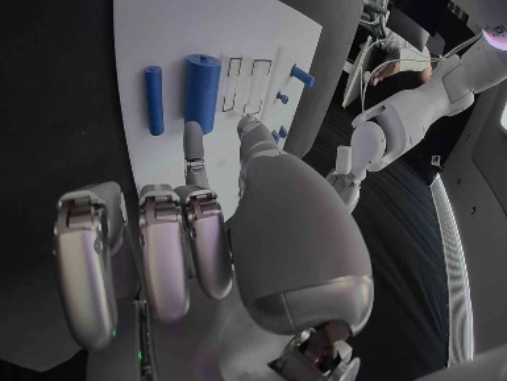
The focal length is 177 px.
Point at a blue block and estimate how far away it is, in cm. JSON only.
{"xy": [201, 92], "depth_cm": 15.5}
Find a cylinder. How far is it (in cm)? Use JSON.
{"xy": [154, 100], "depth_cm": 14.0}
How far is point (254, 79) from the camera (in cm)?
22.5
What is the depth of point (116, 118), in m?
0.13
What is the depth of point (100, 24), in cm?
8.8
